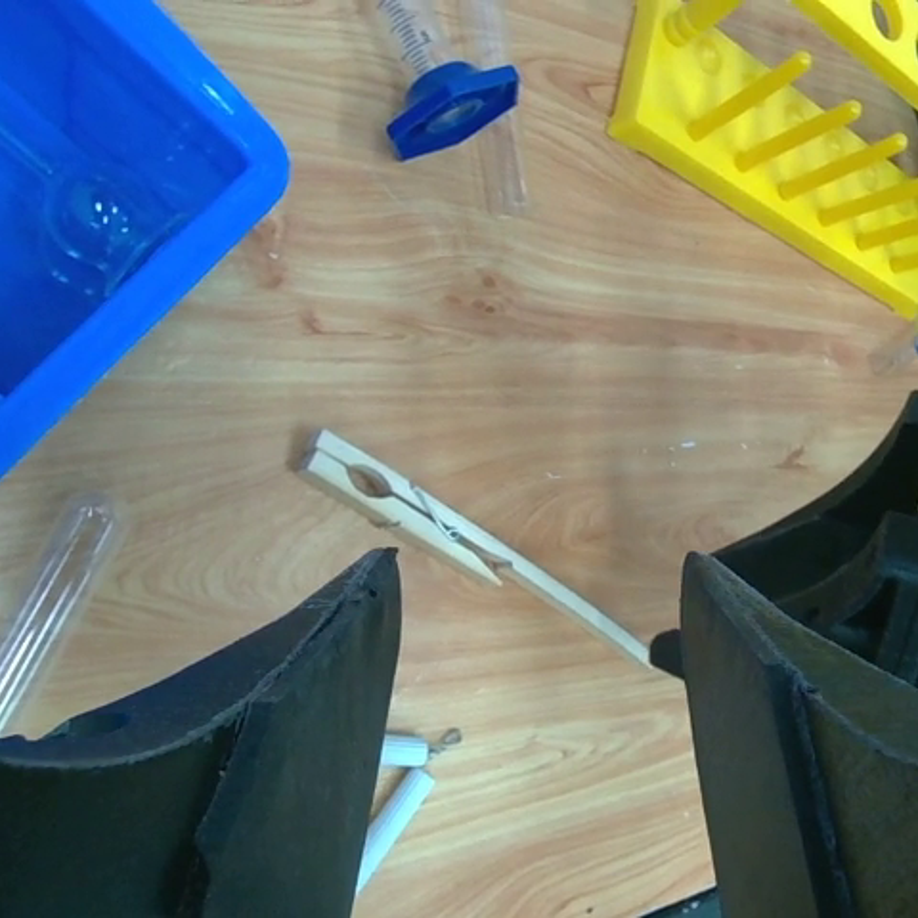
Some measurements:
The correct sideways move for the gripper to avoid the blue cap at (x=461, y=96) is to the right.
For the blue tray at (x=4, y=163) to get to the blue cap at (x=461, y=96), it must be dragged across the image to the right.
